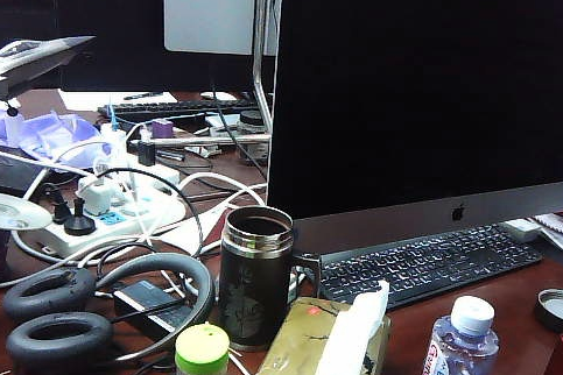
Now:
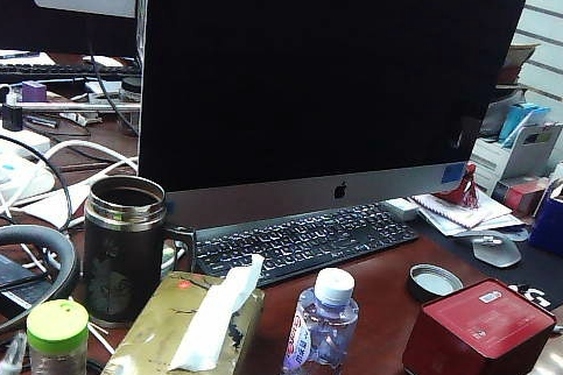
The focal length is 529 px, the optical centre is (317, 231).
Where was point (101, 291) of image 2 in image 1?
[236, 316]
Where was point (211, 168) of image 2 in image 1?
[333, 195]
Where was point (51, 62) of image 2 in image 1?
[174, 100]
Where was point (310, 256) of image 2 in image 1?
[428, 281]
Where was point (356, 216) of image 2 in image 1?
[472, 237]
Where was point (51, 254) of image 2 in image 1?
[187, 279]
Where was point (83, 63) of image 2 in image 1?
[201, 99]
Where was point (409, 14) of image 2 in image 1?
[532, 30]
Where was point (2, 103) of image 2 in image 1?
[137, 140]
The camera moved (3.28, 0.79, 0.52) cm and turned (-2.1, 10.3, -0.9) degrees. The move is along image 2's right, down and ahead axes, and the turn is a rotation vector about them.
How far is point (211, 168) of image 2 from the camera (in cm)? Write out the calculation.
Match in image 1: (333, 195)
Lens distortion: small
Without the rotation = (333, 195) rotated by (2.1, -10.3, 0.9) degrees = (238, 174)
Shift in x = 238 − 211 = 27 px
Pixels from centre = 238 − 317 = -79 px
Depth = (focal length × move right − pixels from centre × move ahead) / shift = (529 × 3.28 − (-79) × 0.52) / 27 = (1735.12 − (-41.08)) / 27 = 1776.2 / 27 = 65.8 cm
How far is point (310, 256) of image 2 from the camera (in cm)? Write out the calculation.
Match in image 1: (428, 281)
Lens distortion: small
Without the rotation = (428, 281) rotated by (2.1, -10.3, 0.9) degrees = (331, 262)
Shift in x = 331 − 310 = 21 px
Pixels from centre = 331 − 317 = 14 px
Depth = (focal length × move right − pixels from centre × move ahead) / shift = (529 × 3.28 − 14 × 0.52) / 21 = (1735.12 − 7.28) / 21 = 1727.84 / 21 = 82.3 cm
